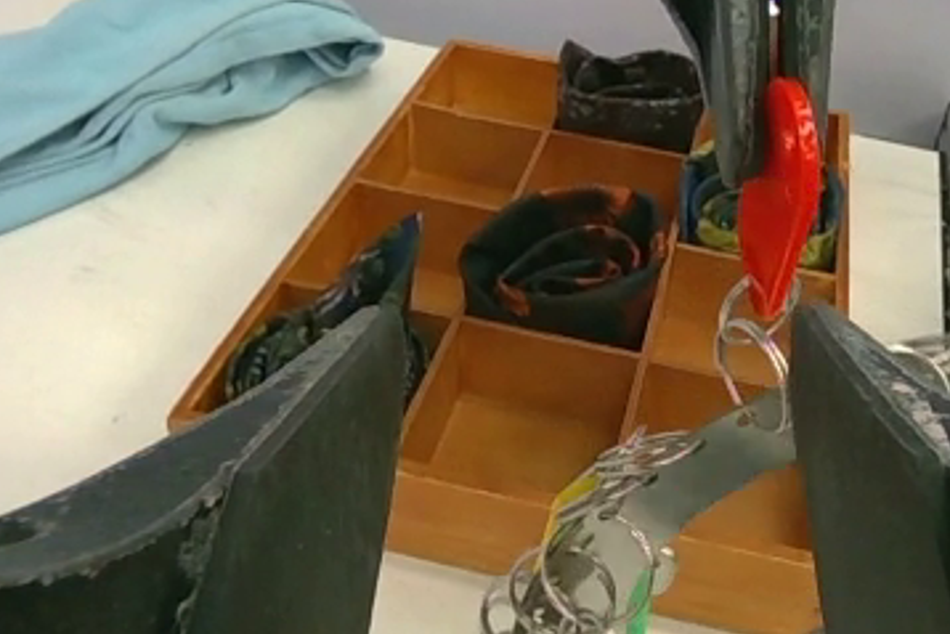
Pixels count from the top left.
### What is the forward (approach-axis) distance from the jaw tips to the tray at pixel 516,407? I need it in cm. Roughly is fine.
15cm

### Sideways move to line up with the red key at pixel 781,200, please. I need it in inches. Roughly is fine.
1in right

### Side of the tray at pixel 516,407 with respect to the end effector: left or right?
Left

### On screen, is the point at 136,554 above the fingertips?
No

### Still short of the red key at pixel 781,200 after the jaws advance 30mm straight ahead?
No

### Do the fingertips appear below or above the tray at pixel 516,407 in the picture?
Above

